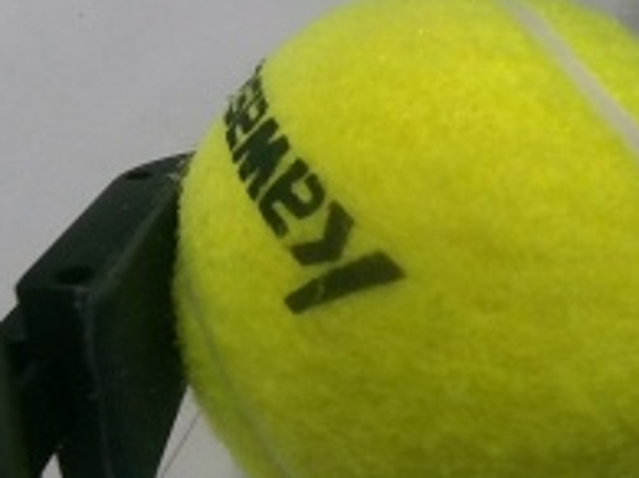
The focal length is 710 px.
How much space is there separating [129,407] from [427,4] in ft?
0.17

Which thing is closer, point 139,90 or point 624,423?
point 624,423

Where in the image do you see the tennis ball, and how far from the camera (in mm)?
[466,273], 49 mm

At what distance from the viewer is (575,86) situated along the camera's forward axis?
0.05 meters

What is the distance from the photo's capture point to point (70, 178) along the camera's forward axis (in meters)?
0.17

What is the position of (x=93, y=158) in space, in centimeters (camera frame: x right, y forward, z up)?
(-5.3, 17.5, 1.9)

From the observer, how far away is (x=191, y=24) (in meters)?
0.20

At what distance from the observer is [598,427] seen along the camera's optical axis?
0.164 ft

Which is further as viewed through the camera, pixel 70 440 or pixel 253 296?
pixel 70 440

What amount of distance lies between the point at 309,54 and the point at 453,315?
0.084 ft

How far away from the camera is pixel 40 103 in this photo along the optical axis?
0.596 ft

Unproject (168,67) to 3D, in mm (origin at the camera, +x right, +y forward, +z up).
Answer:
(-38, 190, 44)

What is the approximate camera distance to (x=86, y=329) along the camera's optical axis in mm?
73

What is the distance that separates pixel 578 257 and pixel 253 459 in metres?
0.04

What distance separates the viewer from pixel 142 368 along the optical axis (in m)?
0.08

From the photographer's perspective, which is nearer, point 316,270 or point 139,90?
point 316,270

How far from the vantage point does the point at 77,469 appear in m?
0.08
